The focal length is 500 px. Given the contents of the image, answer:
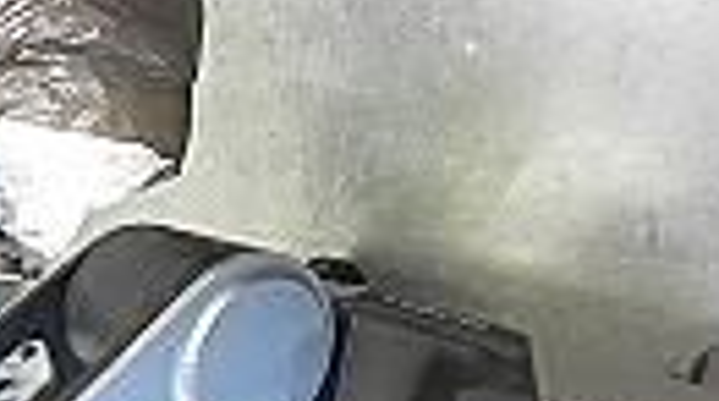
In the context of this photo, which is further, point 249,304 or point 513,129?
point 513,129

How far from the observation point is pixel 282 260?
0.352 metres

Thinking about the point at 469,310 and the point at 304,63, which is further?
the point at 304,63

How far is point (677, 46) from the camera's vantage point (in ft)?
1.766

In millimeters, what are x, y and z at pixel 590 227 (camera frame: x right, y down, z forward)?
(287, 34, 607)

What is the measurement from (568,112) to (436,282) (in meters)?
0.315

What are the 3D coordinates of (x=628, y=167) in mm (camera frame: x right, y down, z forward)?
(318, -39, 576)

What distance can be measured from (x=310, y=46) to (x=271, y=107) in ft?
0.528

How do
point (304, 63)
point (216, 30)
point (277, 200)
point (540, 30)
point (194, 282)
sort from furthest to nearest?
point (216, 30), point (277, 200), point (304, 63), point (540, 30), point (194, 282)

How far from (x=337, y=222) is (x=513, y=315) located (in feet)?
1.194

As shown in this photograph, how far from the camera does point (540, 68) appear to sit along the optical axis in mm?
641

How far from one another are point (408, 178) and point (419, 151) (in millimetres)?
48

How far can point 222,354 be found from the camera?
12.26 inches

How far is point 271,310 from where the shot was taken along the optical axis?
0.342 m

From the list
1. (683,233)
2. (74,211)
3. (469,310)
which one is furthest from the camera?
(469,310)

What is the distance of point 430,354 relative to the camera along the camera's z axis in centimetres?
51.8

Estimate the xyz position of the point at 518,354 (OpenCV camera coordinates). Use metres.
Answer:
(0.154, 0.149, 0.469)

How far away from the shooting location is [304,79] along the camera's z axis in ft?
3.133

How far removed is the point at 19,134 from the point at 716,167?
0.677 meters

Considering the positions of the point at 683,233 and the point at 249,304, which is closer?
the point at 249,304

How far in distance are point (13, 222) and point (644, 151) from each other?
0.662 m

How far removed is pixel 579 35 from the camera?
608 millimetres

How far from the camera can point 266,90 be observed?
1.040m
